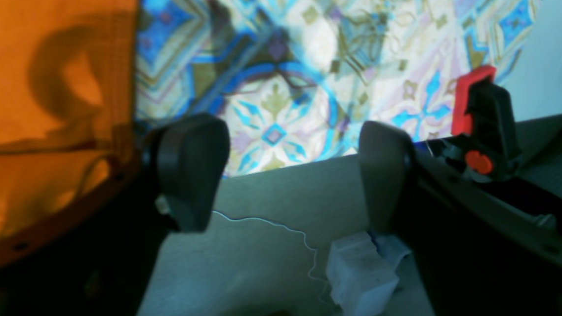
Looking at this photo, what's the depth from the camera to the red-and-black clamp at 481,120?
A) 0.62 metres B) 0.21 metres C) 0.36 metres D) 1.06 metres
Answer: B) 0.21 metres
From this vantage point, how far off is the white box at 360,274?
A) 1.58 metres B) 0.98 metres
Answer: A) 1.58 metres
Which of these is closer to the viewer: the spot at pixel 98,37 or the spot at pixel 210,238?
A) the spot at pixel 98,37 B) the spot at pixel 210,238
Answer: A) the spot at pixel 98,37
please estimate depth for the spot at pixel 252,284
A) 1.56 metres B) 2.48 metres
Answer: A) 1.56 metres
